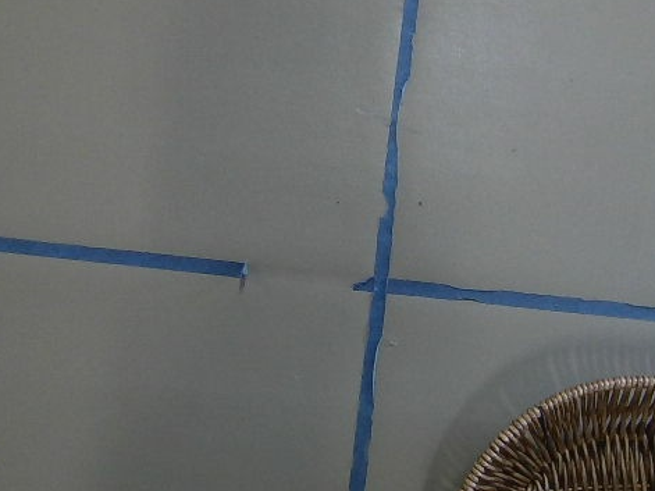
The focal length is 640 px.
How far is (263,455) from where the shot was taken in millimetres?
401

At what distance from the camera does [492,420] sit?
39.8 centimetres

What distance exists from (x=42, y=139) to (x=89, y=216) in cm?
6.4

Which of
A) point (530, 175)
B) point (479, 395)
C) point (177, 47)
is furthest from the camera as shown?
point (177, 47)

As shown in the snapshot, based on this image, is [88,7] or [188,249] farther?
[88,7]

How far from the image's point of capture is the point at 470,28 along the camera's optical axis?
0.450 metres

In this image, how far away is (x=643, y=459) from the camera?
0.379m

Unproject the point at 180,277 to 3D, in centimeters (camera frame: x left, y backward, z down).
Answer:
(9.6, -42.5, 2.1)

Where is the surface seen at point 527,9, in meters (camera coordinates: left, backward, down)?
(-0.142, -0.452, -0.168)

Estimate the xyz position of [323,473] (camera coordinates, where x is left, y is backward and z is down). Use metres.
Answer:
(0.003, -0.398, 0.142)

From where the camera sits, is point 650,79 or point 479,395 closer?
point 479,395

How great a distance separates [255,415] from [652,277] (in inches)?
10.74

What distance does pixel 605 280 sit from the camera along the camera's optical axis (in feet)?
1.352

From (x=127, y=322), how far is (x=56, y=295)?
50 mm

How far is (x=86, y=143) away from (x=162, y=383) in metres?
0.170

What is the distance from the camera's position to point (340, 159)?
1.431 ft

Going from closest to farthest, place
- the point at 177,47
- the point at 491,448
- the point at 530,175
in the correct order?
the point at 491,448 → the point at 530,175 → the point at 177,47

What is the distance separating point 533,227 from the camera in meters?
0.421

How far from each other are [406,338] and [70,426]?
218mm

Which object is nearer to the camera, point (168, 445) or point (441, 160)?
point (168, 445)

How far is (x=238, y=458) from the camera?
0.402 metres

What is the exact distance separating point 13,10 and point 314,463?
37.6cm

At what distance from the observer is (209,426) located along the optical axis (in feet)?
1.333
